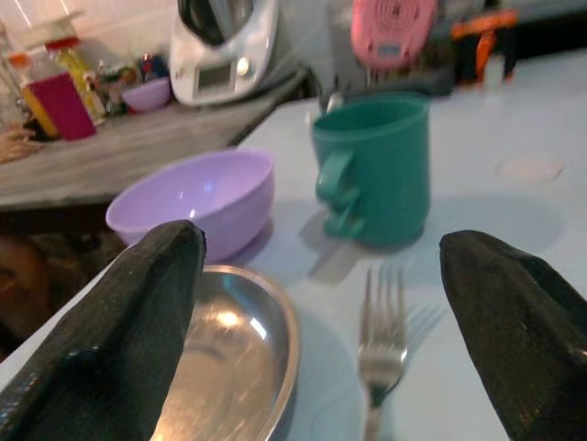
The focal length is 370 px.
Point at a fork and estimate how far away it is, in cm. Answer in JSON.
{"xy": [379, 354], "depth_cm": 19.3}
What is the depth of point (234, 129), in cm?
67.0
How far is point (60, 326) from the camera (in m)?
0.06
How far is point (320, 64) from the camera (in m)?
1.01
